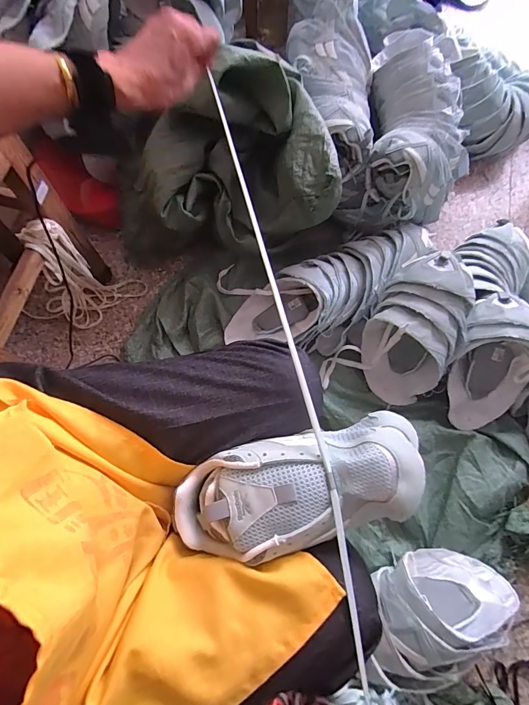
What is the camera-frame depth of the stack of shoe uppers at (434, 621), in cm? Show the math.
Opposite edges: (379, 606), (520, 606)
Real size across the line of sight ≈ 23.1 cm
Size in pixels = 520 − 379 = 141 px
Focal length ≈ 380 px
Distance = focal length × real size ÷ size in pixels = 380 × 23.1 ÷ 141 = 62.3 cm
